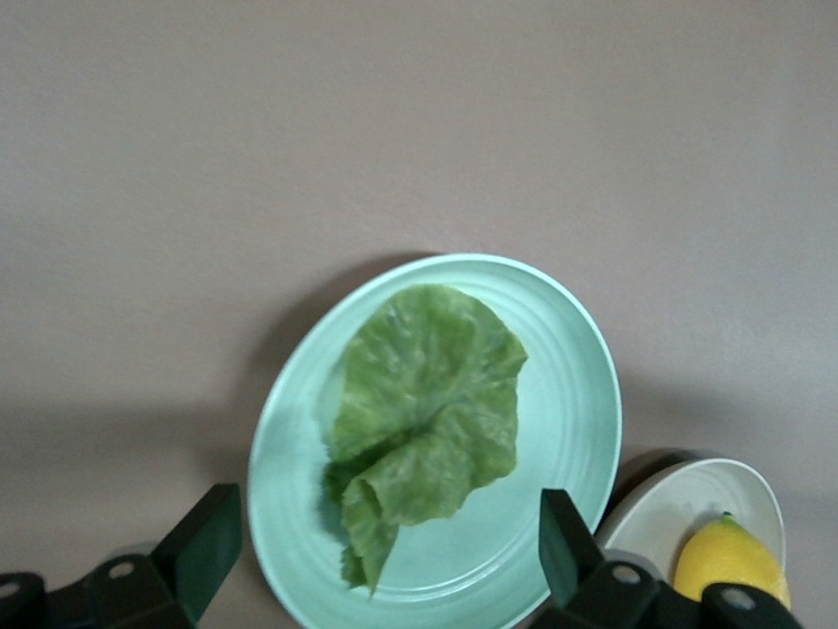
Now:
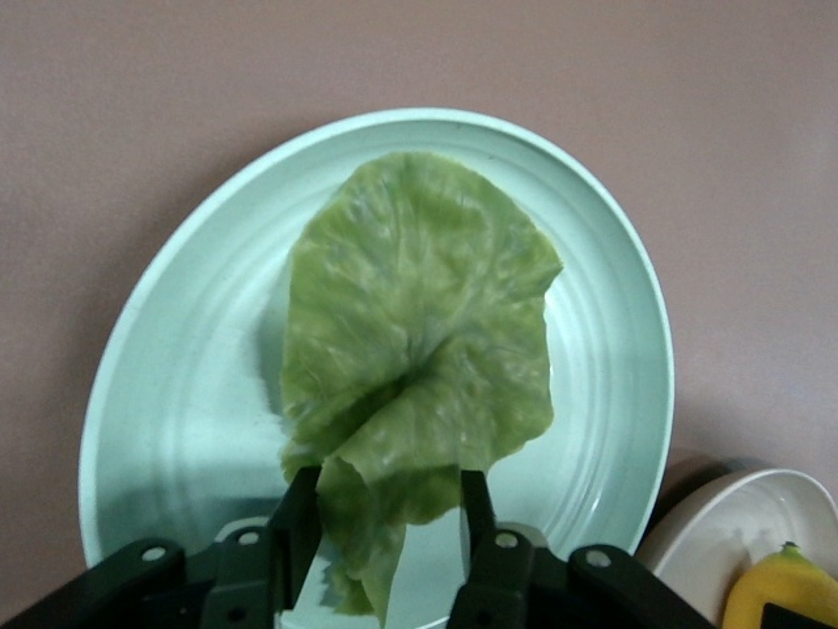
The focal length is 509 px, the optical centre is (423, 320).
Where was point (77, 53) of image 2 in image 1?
[222, 244]
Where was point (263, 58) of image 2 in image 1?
[326, 224]
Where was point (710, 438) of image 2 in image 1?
[665, 439]
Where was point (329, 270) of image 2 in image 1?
[369, 358]
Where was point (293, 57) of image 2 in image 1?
[345, 219]
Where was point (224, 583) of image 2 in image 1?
on the gripper
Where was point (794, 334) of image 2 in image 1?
[738, 352]
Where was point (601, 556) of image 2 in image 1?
on the gripper
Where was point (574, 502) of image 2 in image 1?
hidden
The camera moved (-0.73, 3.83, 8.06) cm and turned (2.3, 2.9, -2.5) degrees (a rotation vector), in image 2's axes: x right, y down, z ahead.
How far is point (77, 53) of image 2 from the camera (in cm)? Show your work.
In image 1: (222, 244)
Lens distortion: small
Corrected for the turn = (222, 244) rotated by (-2.3, -2.9, 2.5) degrees = (196, 254)
Parallax in y = 254 − 53 = 201 px
Pixels from centre = 254 − 320 = -66 px
Depth = (focal length × move down − pixels from centre × move ahead) / parallax = (509 × 3.83 − (-66) × 8.06) / 201 = (1949.47 − (-531.96)) / 201 = 2481.43 / 201 = 12.3 cm
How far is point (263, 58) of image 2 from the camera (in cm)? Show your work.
In image 1: (326, 224)
Lens distortion: small
Corrected for the turn = (326, 224) rotated by (-2.3, -2.9, 2.5) degrees = (304, 239)
Parallax in y = 239 − 58 = 181 px
Pixels from centre = 239 − 320 = -81 px
Depth = (focal length × move down − pixels from centre × move ahead) / parallax = (509 × 3.83 − (-81) × 8.06) / 181 = (1949.47 − (-652.86)) / 181 = 2602.33 / 181 = 14.4 cm
